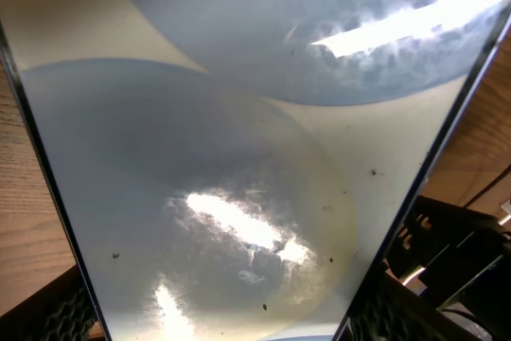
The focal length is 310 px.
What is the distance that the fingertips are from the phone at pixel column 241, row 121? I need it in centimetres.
5.5 centimeters
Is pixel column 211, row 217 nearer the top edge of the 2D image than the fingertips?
yes
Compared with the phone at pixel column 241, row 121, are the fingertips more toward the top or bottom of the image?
bottom
